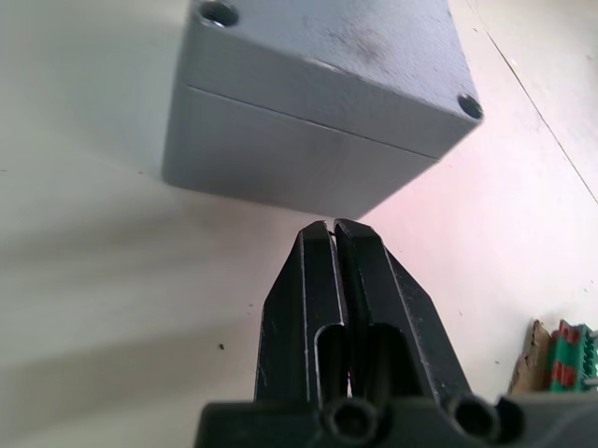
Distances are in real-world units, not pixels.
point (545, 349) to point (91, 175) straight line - 6.9 in.
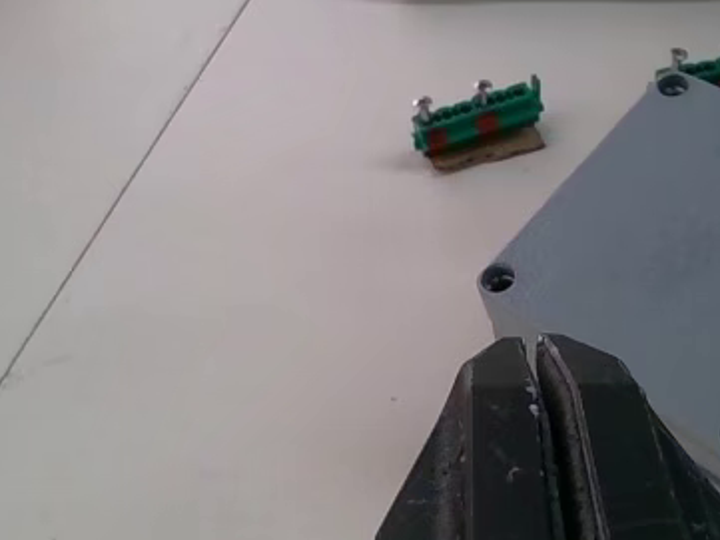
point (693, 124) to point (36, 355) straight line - 8.5 in.
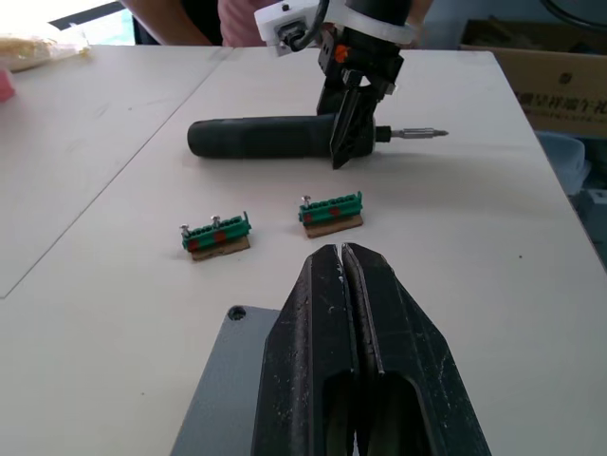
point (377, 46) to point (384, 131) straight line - 3.0 in.
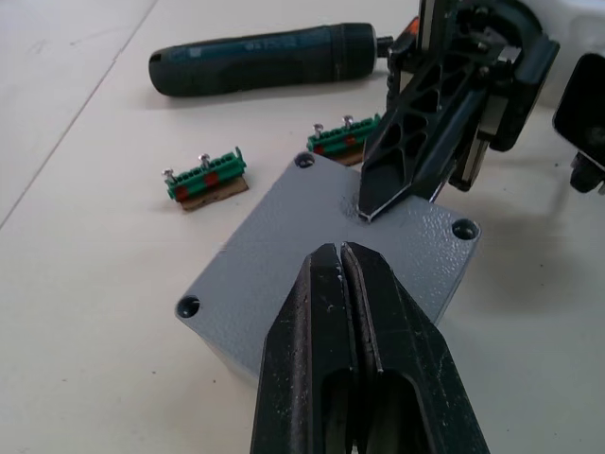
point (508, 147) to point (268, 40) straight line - 7.6 in.
